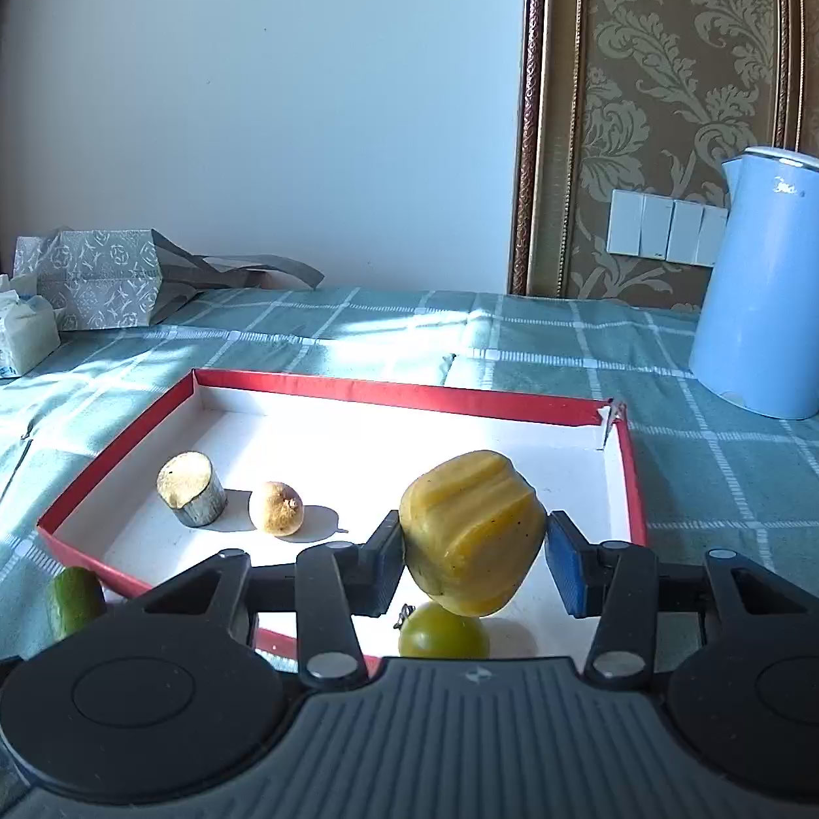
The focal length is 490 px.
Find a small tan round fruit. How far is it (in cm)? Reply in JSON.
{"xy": [275, 507], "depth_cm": 23.4}
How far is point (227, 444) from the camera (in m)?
0.309
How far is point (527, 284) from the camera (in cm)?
66.3
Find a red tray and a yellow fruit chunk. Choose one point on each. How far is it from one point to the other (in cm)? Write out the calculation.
Red tray: pixel (376, 389), depth ≈ 33.1 cm
Yellow fruit chunk: pixel (471, 531), depth ≈ 12.2 cm
Difference across the image ≈ 8.0 cm
Depth difference = 33.1 - 12.2 = 20.9 cm
Total distance = √(difference across the image² + depth difference²) = √(8.0² + 20.9²) = 22.4 cm
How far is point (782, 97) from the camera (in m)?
0.491
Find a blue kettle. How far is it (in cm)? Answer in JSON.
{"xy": [789, 282], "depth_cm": 34.7}
